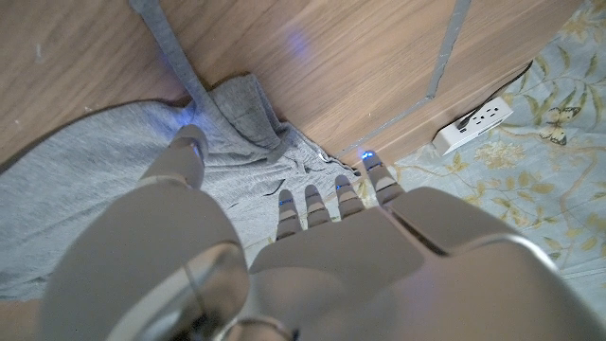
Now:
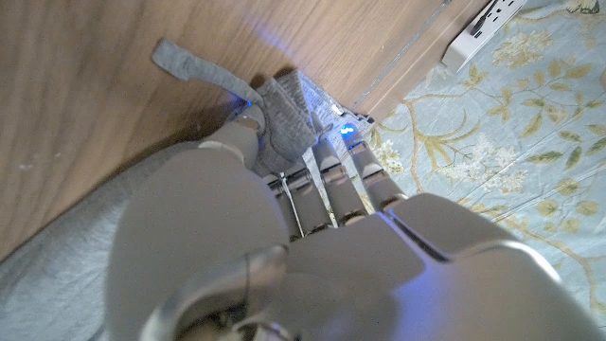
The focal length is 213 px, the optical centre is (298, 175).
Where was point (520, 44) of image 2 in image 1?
[499, 150]
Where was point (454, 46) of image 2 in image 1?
[442, 133]
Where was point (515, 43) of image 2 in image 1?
[495, 147]
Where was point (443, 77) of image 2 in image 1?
[431, 155]
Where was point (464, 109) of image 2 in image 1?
[443, 188]
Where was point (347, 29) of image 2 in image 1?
[337, 92]
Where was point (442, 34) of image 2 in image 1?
[433, 118]
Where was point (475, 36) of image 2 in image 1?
[461, 131]
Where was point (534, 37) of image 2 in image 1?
[511, 148]
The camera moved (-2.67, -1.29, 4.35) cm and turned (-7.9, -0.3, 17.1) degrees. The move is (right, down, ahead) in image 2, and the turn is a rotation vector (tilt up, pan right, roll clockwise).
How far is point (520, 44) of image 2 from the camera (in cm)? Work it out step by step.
Same point in image 1: (499, 150)
Lens distortion: small, but non-square pixels can throw off triangulation
Depth by eye ≈ 45.4 cm
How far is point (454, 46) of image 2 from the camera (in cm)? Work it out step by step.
Same point in image 1: (442, 133)
Lens distortion: small, but non-square pixels can throw off triangulation
Depth by eye ≈ 43.6 cm
